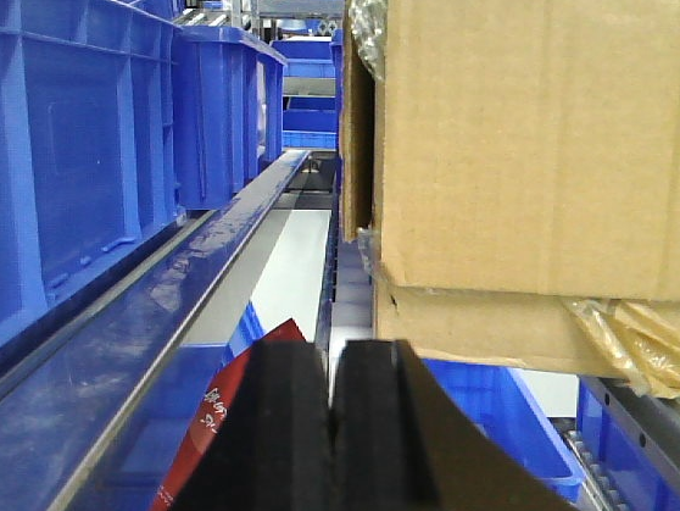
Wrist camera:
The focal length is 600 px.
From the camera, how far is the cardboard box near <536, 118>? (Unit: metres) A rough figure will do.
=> about 0.24 metres
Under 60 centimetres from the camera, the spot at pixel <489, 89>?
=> yes
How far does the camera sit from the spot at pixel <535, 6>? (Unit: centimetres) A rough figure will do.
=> about 23 centimetres
